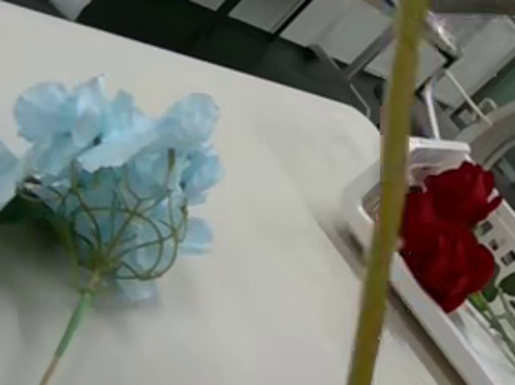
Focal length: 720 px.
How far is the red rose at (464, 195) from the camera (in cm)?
83.0
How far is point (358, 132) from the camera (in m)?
1.066
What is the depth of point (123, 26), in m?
2.530
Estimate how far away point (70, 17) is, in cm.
226.7
